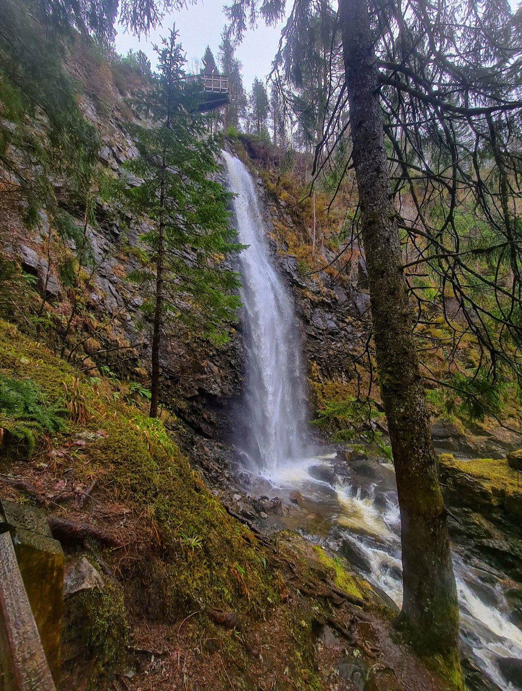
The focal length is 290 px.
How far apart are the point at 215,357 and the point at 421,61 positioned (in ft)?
30.5

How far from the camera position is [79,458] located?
244 cm

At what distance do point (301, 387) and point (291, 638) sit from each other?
1197cm

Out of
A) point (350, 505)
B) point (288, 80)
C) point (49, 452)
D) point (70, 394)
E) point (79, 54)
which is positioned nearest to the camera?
point (49, 452)

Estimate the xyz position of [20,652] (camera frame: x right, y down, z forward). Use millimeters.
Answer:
(-733, 935, 875)

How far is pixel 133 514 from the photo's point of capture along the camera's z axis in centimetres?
222

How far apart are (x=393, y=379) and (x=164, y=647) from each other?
2.57 m

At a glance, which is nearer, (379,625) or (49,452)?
(49,452)

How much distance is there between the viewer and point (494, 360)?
2.72 m

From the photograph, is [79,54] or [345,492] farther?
[79,54]

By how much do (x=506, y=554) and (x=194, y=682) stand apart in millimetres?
7525

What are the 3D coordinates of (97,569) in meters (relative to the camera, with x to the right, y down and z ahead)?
(-0.98, 1.35, 1.73)

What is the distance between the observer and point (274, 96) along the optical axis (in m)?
4.64

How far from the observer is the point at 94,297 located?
7.59 meters

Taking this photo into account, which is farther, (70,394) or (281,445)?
(281,445)

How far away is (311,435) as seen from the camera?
43.0 feet

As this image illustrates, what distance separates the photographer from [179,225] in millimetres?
5504

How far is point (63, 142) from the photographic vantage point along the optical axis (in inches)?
118

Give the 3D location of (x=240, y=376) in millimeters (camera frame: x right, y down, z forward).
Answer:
(-836, 1258, 11688)

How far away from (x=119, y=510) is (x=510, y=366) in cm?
367

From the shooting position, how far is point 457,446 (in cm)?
1211

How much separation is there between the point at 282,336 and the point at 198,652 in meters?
12.9

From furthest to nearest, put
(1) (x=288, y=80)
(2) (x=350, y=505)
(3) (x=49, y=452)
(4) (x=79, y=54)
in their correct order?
(4) (x=79, y=54), (2) (x=350, y=505), (1) (x=288, y=80), (3) (x=49, y=452)
